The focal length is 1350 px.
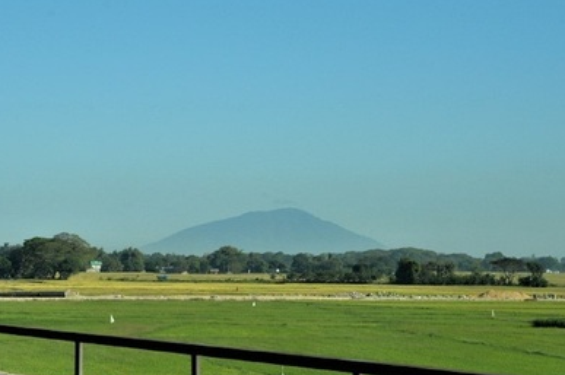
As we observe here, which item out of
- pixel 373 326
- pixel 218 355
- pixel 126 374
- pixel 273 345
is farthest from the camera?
pixel 373 326

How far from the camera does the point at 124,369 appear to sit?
125 feet

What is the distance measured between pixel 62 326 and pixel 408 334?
17.1 m

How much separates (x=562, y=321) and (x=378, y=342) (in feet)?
83.0

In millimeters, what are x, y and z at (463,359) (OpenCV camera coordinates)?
(6077, 5785, 45361)

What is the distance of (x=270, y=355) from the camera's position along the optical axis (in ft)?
38.9

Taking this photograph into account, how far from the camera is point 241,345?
51.9 meters

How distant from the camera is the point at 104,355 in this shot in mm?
44809

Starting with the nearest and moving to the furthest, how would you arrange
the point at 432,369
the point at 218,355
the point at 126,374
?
the point at 432,369 → the point at 218,355 → the point at 126,374

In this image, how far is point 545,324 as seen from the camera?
78.9 metres

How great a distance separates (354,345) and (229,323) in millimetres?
19357

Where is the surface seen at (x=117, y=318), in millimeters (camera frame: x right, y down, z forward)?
(-9473, 7547, 77394)

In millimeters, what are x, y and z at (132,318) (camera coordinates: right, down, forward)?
(-8614, 7529, 77218)

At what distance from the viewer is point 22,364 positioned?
129ft

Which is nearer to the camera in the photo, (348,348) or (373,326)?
(348,348)

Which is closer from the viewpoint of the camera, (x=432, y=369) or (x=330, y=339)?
(x=432, y=369)

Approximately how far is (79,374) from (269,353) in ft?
10.8

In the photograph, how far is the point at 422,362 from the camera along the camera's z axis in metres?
43.4

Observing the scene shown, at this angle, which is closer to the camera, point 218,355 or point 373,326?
point 218,355

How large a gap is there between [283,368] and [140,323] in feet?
103

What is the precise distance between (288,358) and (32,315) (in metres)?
69.7

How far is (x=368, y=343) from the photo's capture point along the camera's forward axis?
181ft

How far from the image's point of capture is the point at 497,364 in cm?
4409
